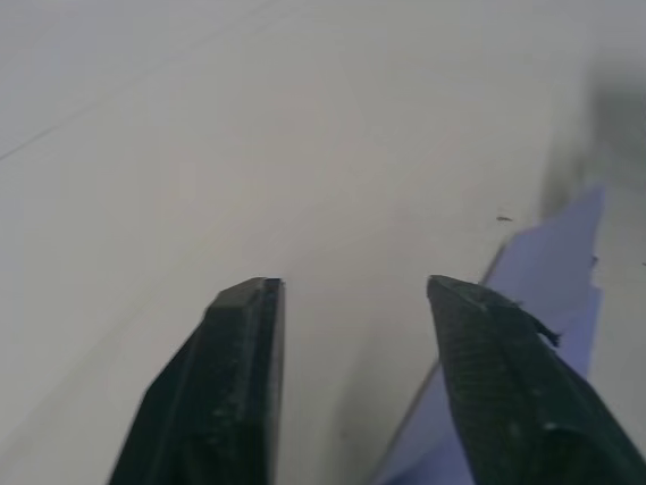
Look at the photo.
In terms of distance to the camera, between the spot at pixel (x=630, y=299) and the spot at pixel (x=129, y=442) the larger belongs to the spot at pixel (x=630, y=299).
The depth of the spot at pixel (x=178, y=374) is 6 cm.
Looking through the camera, the spot at pixel (x=58, y=123) is about 23 cm away.
The camera sees the spot at pixel (x=215, y=311) at a depth of 7 cm.
